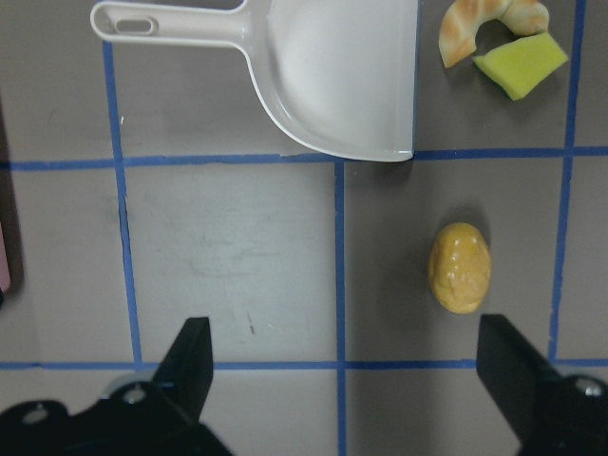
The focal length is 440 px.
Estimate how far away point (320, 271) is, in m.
0.49
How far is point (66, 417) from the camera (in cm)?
9.2
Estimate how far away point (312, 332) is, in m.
0.49
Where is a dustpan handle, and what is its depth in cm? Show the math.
Pixel: (119, 23)
Edge pixels: (92, 25), (249, 23)
Span in pixels = √((249 − 92)² + (25 − 23)²) = 157 px
Actual span ≈ 13.3 cm
Depth = focal length × actual span / span in pixels = 440 × 13.3 / 157 = 37.3 cm
